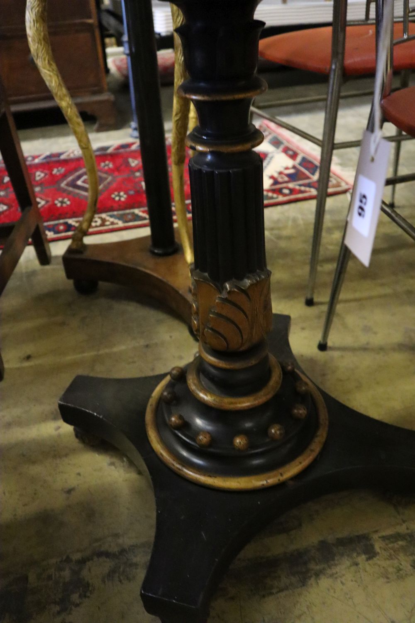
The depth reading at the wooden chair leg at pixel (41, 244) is five feet.
